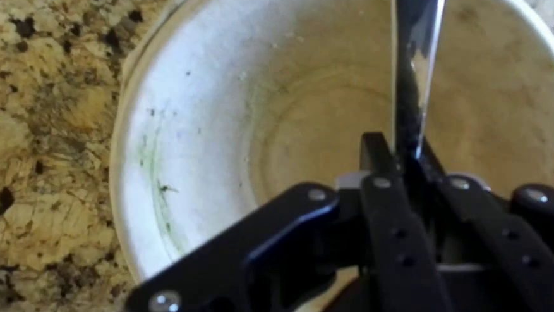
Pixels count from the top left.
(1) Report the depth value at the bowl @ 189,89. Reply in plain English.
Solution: Estimated at 21.9 centimeters.
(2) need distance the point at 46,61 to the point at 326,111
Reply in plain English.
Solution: That's roughly 15.9 centimeters.
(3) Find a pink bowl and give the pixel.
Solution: I can't answer that: there isn't a pink bowl in the photo.
